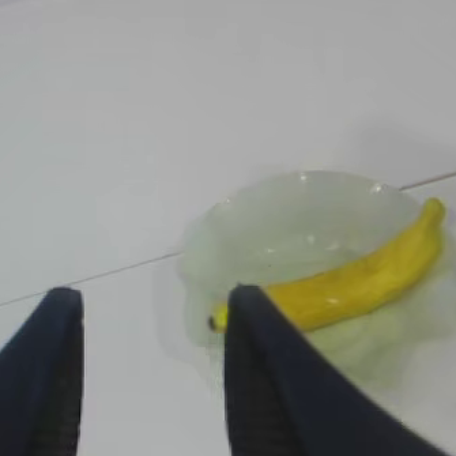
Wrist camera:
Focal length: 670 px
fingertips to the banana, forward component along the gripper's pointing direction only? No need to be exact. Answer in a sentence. The approach depth from the fingertips to the banana is about 36 cm.
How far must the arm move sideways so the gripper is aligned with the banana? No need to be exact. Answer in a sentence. Centering the tool tip on the banana calls for a sideways translation of 16 cm to the right.
